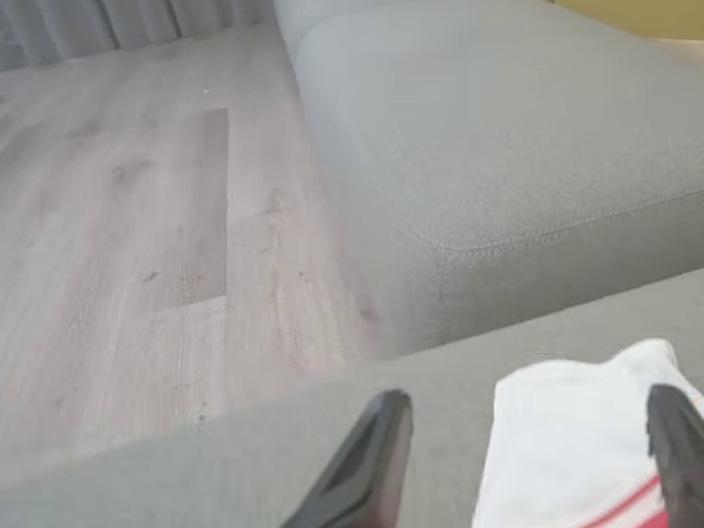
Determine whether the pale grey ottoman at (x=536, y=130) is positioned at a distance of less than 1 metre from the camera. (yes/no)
Yes.
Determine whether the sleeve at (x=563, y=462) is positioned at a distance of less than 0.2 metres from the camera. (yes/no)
No.
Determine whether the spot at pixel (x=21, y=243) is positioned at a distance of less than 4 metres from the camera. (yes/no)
Yes.
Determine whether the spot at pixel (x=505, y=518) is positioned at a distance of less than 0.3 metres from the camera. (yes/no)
Yes.
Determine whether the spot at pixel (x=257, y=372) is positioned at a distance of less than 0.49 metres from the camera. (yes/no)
No.
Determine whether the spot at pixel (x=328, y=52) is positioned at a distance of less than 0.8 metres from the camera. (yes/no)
No.
